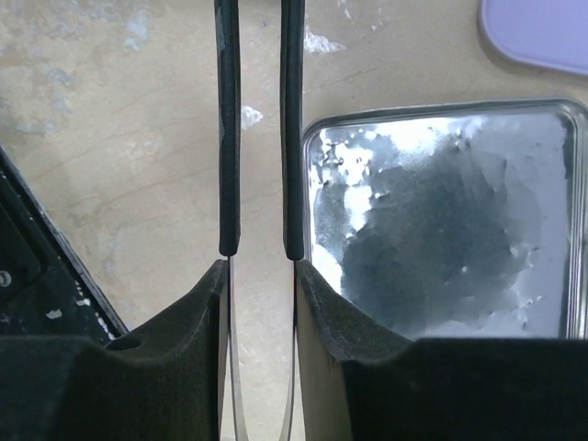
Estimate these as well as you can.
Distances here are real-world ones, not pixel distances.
As the crow flies, the spot at (552,198) to the spot at (582,271) is 5.2 cm.
As the crow flies, the spot at (419,20) to the spot at (527,65) is 7.6 cm.
As the crow flies, the spot at (93,304) to the spot at (271,320) is 14.6 cm.
Seen from the camera, the spot at (582,271) lies at a depth of 27.6 cm.
From where the picture was taken, the spot at (271,320) is about 30.4 cm away.
The distance between the lens and the spot at (552,198) is 27.5 cm.
The spot at (93,304) is more remote from the camera than the spot at (527,65) by 4.1 cm.
